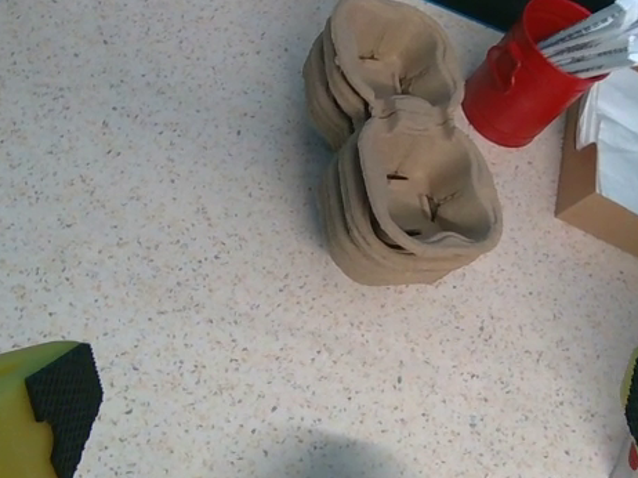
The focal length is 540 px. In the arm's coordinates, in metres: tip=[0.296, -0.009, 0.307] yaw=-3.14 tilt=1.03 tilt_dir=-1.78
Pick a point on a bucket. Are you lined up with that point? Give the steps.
Bucket: at (517, 91)
Where the gripper would land, going straight down: (199, 449)
Error right in the picture ≈ 0.224 m
Error up in the picture ≈ 0.287 m
Picture right, in the arm's axes = (cos(yaw), sin(yaw)) = (cos(-3.14), sin(-3.14)) = (-1.000, -0.002)
Picture up, in the arm's axes = (-sin(yaw), cos(yaw)) = (0.002, -1.000)
Move = error right × picture right + error up × picture up = 0.224 × (-1.000, -0.002) + 0.287 × (0.002, -1.000) = (-0.223, -0.287) m
Goal = tip + move = (0.296, -0.009) + (-0.223, -0.287) = (0.073, -0.296) m
Distance to move = √((-0.223)² + (-0.287)²) = 0.363 m
Lined up (within 0.02 m)? 0.363 ≥ 0.02, so no
